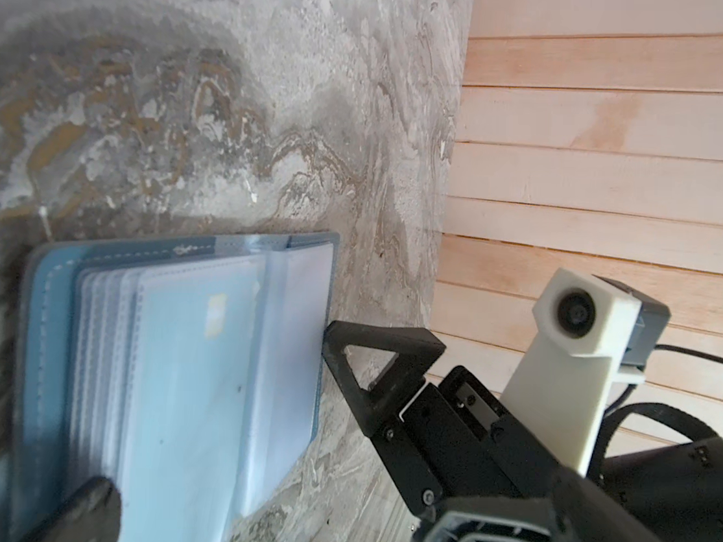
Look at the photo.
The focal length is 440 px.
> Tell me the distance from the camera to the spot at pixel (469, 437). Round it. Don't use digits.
nine inches
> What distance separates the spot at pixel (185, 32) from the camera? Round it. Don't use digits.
four inches
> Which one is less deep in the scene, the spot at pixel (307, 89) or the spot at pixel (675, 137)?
the spot at pixel (307, 89)
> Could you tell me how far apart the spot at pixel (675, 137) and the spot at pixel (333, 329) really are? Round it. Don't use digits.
twenty inches
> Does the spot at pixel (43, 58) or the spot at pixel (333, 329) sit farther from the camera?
the spot at pixel (333, 329)
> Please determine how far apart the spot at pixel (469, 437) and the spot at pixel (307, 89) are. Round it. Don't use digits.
seven inches
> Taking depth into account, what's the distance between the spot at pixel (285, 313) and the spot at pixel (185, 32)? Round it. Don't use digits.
four inches
